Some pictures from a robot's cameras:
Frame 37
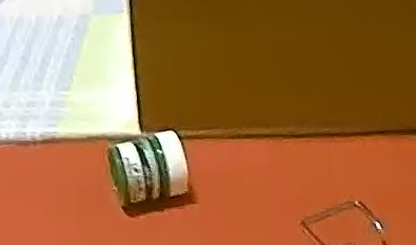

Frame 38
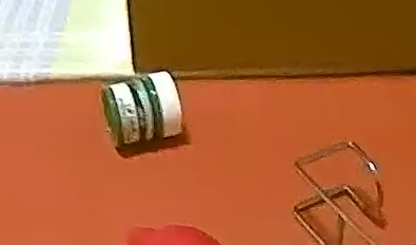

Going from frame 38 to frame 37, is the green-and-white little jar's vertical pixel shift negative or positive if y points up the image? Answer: negative
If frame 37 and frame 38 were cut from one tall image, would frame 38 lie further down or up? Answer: down
